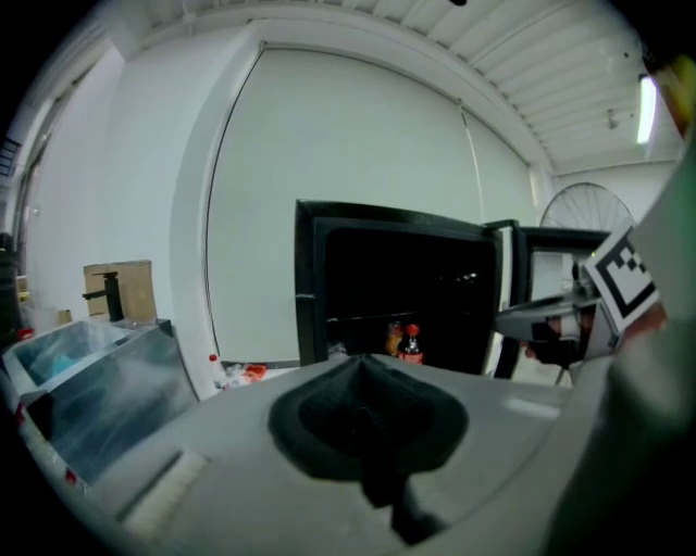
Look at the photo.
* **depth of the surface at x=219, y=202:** 571 millimeters
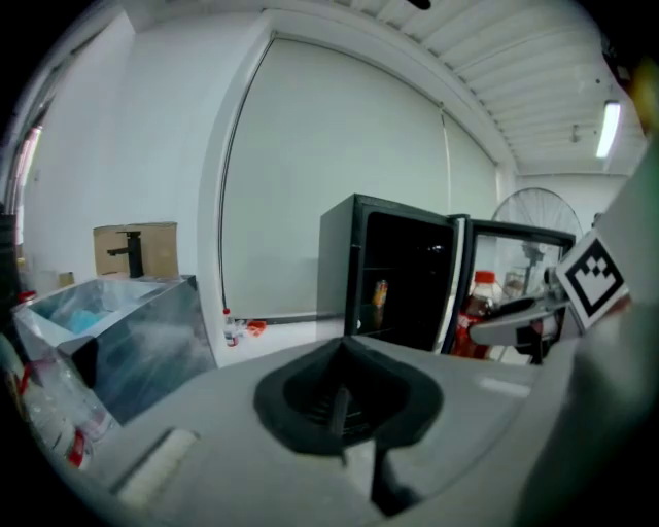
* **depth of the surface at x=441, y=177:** 1111 millimeters
